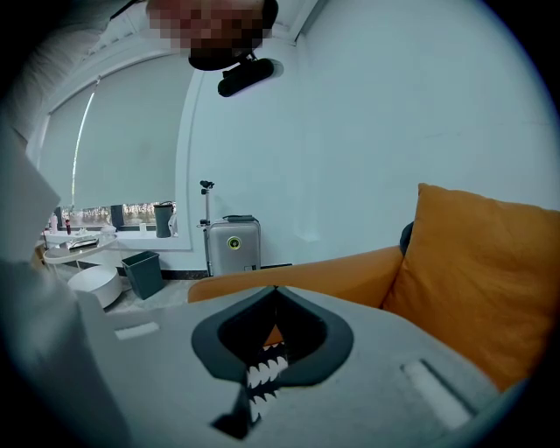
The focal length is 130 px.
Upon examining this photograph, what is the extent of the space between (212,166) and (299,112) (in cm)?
88.4

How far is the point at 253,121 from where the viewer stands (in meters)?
0.888

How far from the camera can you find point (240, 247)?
754 mm

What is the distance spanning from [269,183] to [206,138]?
1.981 feet

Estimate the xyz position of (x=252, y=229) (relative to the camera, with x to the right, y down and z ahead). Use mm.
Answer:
(-157, 40, 764)

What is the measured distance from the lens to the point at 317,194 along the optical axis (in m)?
0.902

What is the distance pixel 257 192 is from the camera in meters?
0.998

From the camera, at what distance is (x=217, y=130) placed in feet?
2.739

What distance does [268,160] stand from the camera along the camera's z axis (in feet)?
3.208

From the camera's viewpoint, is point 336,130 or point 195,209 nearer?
point 336,130

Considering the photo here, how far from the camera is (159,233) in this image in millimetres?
824

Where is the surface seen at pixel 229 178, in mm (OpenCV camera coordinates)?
(-370, -336, 926)

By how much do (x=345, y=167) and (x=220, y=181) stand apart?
84.9cm

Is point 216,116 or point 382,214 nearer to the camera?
point 382,214

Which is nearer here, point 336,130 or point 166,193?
point 336,130

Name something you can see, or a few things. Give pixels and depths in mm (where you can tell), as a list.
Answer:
- dark bin [143,273]
- silver suitcase [232,245]: 739 mm

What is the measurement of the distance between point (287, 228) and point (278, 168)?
50.2cm

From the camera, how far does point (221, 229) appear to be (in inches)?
28.02
